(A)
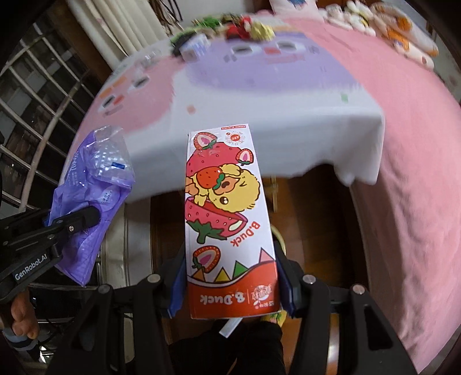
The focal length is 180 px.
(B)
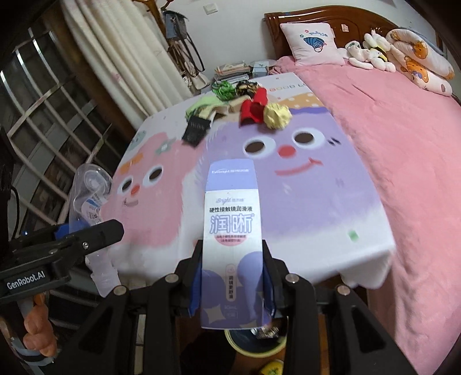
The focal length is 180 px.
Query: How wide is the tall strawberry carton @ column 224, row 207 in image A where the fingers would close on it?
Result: Around 4.9 centimetres.
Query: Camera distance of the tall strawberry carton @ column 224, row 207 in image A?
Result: Around 10.5 centimetres.
